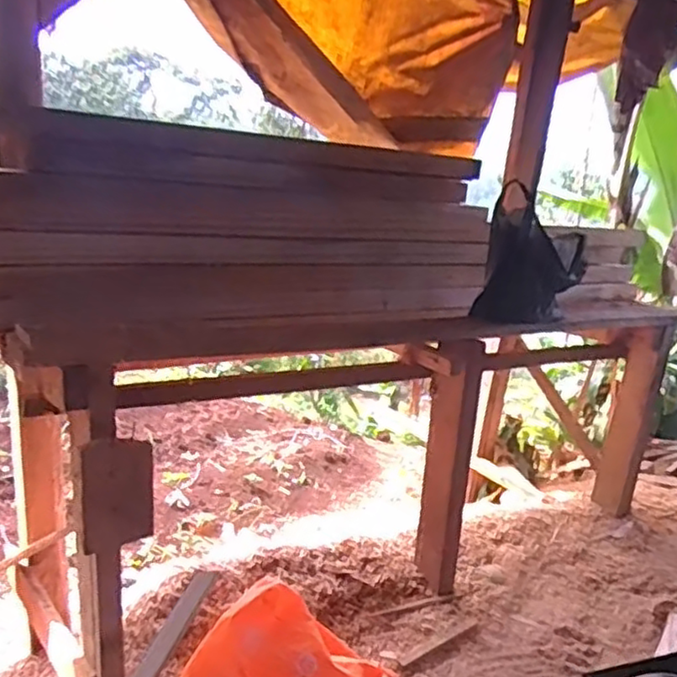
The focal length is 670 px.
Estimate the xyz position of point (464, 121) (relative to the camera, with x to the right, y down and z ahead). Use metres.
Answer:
(0.410, -0.699, 2.273)

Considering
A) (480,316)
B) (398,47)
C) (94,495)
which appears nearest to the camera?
(94,495)

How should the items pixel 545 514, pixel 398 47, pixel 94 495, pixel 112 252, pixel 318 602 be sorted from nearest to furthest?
pixel 94 495
pixel 112 252
pixel 318 602
pixel 545 514
pixel 398 47

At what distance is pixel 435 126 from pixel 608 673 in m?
1.641

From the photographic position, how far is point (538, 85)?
94.60 inches

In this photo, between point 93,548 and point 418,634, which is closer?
point 93,548

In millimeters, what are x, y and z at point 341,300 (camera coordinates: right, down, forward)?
(7, -89, 1654)

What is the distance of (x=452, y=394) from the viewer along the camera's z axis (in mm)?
1587

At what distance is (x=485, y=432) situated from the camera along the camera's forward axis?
2621 mm

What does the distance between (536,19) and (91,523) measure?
2263mm

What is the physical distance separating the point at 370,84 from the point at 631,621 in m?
1.821

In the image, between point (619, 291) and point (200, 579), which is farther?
point (619, 291)

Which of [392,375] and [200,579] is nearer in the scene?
[200,579]

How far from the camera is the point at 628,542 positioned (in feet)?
6.572

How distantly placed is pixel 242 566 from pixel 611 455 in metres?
1.288

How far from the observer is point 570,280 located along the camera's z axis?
5.188 feet

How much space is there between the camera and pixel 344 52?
88.93 inches

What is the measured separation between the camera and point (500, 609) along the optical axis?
168.4 cm

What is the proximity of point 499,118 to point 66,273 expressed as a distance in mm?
1705

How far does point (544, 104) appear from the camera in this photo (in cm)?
241.0

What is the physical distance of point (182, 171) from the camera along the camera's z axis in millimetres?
1654

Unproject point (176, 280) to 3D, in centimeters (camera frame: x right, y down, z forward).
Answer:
(-33.3, -11.6, 141.0)

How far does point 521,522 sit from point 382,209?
3.444 feet
